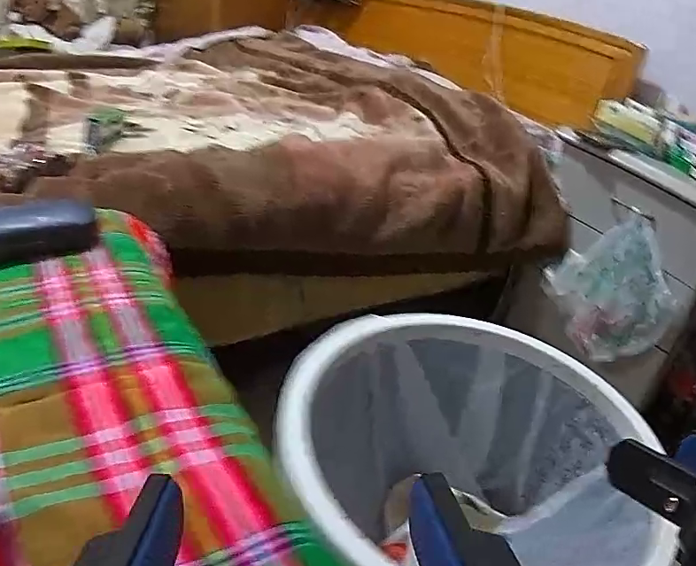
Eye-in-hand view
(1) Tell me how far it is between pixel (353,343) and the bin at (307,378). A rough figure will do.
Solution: Estimated: 52 mm.
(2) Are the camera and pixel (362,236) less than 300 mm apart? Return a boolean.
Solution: False
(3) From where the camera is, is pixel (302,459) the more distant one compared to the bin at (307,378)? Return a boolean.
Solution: False
